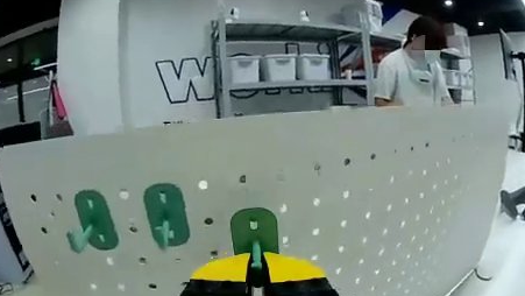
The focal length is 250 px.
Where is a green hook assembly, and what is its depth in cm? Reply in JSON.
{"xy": [253, 235], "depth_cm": 12.4}
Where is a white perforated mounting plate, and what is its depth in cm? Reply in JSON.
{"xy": [362, 203], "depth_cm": 18.1}
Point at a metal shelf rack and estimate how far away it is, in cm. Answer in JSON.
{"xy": [281, 84], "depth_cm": 207.3}
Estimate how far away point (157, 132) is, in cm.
13.7
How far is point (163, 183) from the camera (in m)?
0.142
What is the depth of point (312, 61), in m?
2.135
